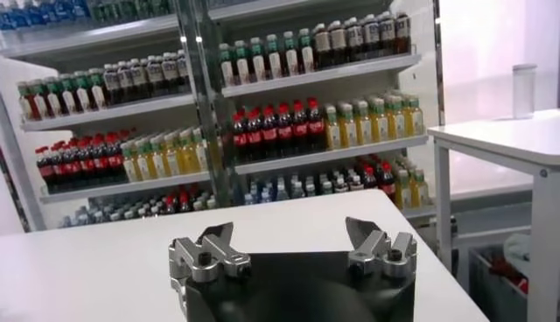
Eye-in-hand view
ok so point x=475, y=275 and point x=59, y=72, which one is further away from the camera in this shot

point x=59, y=72

Could you figure out which of point x=159, y=206 and point x=64, y=245 is farther away?

point x=159, y=206

From where this photo was taken, how far away is point x=279, y=213 in meters? Number only.

0.54

Depth of point x=479, y=25 from the viewer in meters? Number only.

1.73

